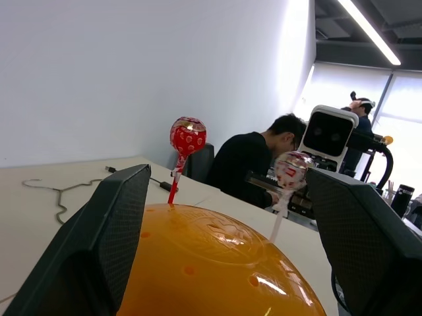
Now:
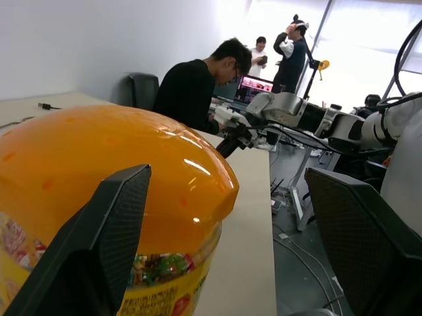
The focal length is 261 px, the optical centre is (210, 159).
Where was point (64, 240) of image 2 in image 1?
on the gripper
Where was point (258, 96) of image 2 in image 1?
hidden
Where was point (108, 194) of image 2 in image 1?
on the gripper
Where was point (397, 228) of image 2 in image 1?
on the gripper
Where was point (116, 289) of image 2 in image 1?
on the gripper
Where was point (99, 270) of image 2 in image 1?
on the gripper
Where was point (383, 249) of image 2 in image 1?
on the gripper
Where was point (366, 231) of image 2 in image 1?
on the gripper
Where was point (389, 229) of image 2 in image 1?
on the gripper
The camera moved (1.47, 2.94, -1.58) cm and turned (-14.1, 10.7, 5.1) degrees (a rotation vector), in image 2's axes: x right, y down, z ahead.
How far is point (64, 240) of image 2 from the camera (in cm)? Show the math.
Same point in image 1: it moves with the camera, so can't triangulate
Depth by eye ≈ 5.8 cm
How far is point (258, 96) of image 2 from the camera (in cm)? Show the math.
Same point in image 1: hidden, so can't triangulate
Depth by eye ≈ 49.8 cm
